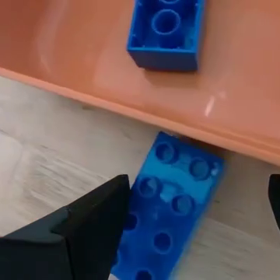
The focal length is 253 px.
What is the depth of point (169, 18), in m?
0.109
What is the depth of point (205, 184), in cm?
9.8
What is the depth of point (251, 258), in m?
0.108
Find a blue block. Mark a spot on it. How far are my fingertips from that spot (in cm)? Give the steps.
Where the fingertips would meet: pixel (198, 184), depth ≈ 10.9 cm
Blue block: pixel (166, 204), depth ≈ 9.9 cm
Ahead = object depth - fingertip depth = 9.9 - 10.9 = -1.0 cm
Right of the fingertips ≈ -1.3 cm
Down from the fingertips ≈ 0.6 cm
Total distance = √(ahead² + right² + down²) = √((-1.0)² + (-1.3)² + 0.6²) = 1.7 cm
